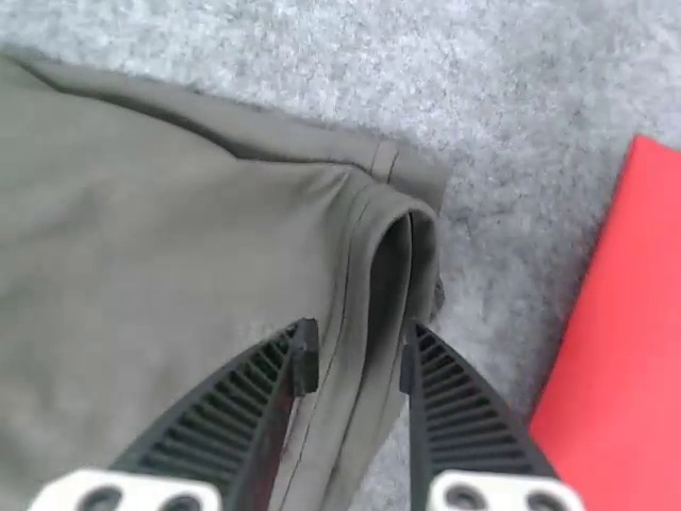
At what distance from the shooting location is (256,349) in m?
0.12

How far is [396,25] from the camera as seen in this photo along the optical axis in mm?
184

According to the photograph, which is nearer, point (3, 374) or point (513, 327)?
point (3, 374)

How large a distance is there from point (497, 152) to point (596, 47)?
58 mm

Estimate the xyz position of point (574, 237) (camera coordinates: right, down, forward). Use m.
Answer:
(0.090, -0.007, 0.194)

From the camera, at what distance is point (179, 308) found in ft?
0.54

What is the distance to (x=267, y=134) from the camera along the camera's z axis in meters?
0.17

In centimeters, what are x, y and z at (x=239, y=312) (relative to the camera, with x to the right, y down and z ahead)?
(-3.9, 2.0, 16.7)

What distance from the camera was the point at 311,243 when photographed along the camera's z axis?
168 millimetres

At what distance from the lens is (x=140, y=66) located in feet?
0.58

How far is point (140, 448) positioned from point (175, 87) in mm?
138

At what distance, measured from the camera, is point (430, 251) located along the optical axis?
0.528 ft

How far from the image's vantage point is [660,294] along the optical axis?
17.5 cm

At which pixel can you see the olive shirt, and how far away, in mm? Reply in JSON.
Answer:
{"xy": [161, 266], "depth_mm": 163}

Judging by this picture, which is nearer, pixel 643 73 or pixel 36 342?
pixel 36 342

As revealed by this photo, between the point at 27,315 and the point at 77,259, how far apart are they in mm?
26

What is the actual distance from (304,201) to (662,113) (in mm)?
151
